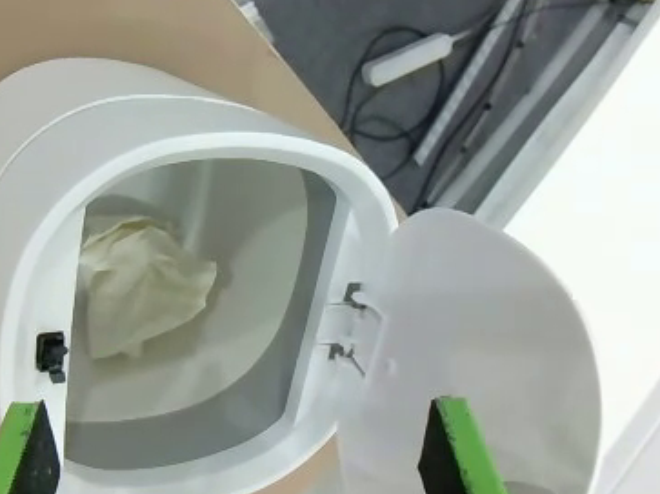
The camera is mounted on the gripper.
### How far away does the crumpled paper near column 148, row 287 sit from the point where this was shot?
about 29.2 centimeters

### How far off is the point at column 431, row 231 from whoever took this picture?
about 18.9 centimeters

### The point at column 211, row 53 — depth?
about 29.7 centimeters

### Estimate depth: the point at column 208, row 222.
about 28.9 centimeters

### Measure how much further back the point at column 590, row 202 is relative to the point at column 131, row 207.
about 27.9 centimeters

### Tell me how far into the scene the point at column 37, row 278 sits, measured from the camera.
about 15.0 centimeters

### distance from the point at column 590, row 202 to the point at column 157, row 227?
about 42.2 centimeters

